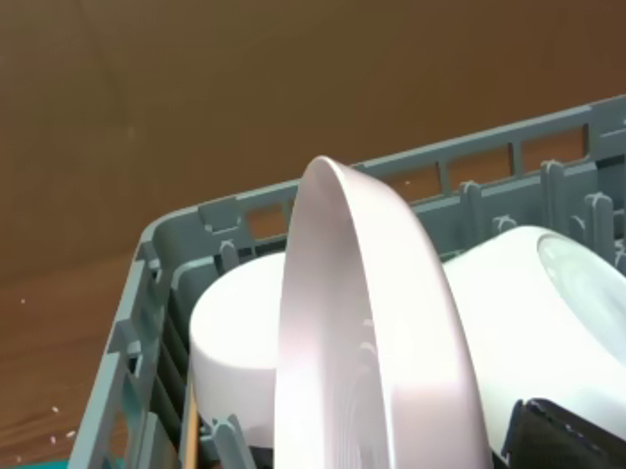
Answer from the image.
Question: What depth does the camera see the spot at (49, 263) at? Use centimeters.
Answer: 63.3 centimeters

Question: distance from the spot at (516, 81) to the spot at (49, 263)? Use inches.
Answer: 21.2 inches

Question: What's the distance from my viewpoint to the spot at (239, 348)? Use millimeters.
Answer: 273 millimeters

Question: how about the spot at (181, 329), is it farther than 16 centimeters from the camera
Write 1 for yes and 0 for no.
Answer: 1

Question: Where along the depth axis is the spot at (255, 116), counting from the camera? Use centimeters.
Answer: 58.9 centimeters

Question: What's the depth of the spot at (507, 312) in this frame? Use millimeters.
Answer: 224 millimeters

